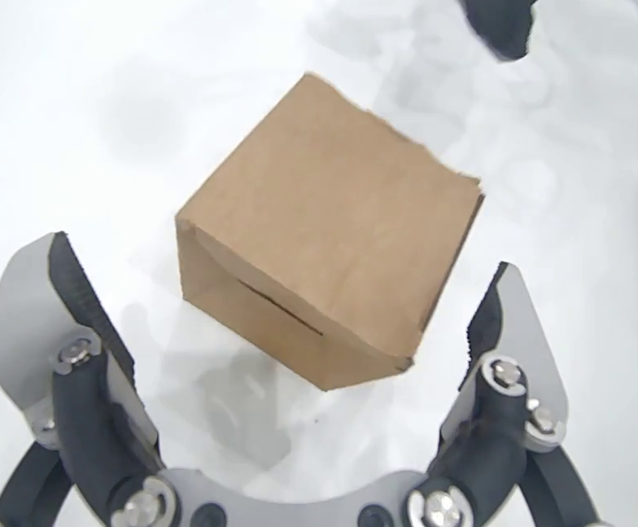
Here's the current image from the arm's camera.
How far from the camera would you say the spot at pixel [363, 413] is in centimeters? Number only.
Answer: 18.3
I need to know which of the carton seen at [326, 234] and the spot at pixel [465, 470] is farther from the camera.
Answer: carton seen at [326, 234]
Give me the depth of the spot at pixel [561, 227]. Measure in centimeters. Number only.
Answer: 27.2
